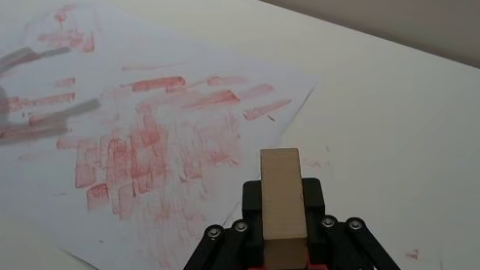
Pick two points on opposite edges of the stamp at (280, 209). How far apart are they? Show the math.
Physical span ≈ 1.7 cm
Edge pixels: (261, 210), (303, 208)
Span in pixels = sqrt((303 - 261)^2 + (210 - 208)^2) = 42 px
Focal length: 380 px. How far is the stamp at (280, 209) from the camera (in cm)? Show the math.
Depth = focal length * physical span / span in pixels = 380 * 1.7 / 42 = 15.4 cm
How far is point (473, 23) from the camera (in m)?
0.35
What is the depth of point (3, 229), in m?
0.21
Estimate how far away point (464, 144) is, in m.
0.28
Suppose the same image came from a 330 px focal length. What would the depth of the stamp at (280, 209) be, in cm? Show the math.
Depth = focal length * physical span / span in pixels = 330 * 1.7 / 42 = 13.4 cm
